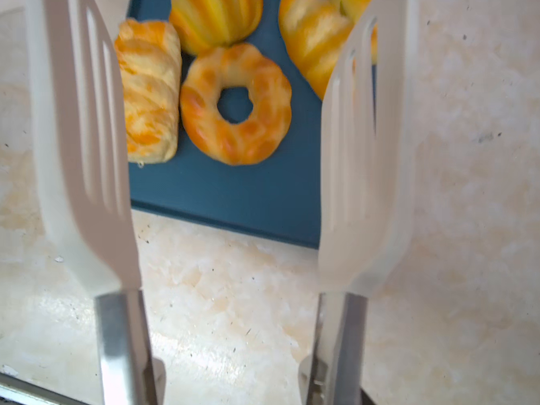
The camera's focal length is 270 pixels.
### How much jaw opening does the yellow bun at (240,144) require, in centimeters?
10.1

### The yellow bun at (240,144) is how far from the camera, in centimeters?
24.5

